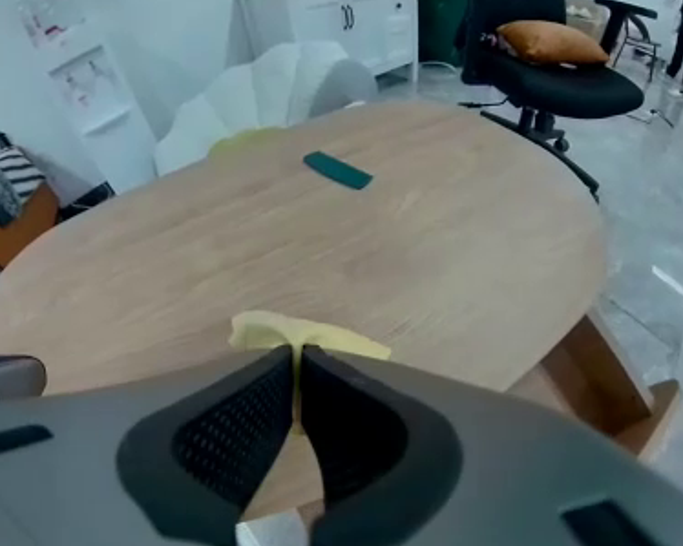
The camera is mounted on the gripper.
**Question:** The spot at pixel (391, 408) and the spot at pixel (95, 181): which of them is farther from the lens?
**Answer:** spot at pixel (95, 181)

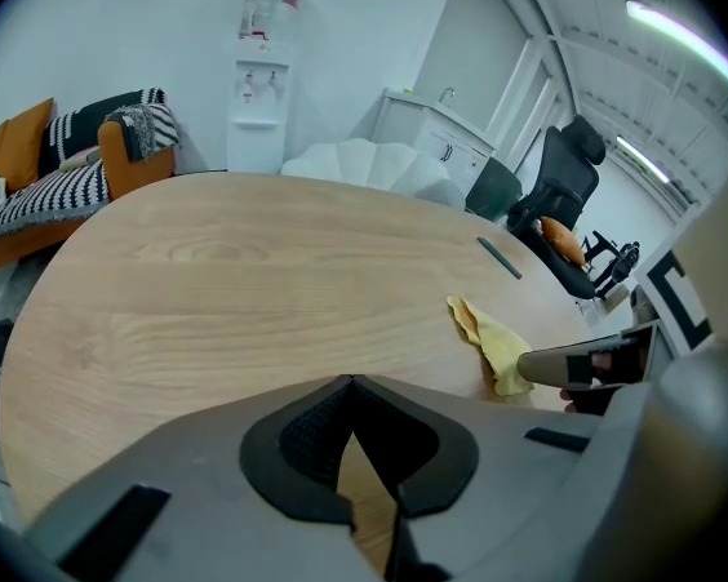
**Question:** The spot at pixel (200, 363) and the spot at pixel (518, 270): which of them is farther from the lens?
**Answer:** spot at pixel (518, 270)

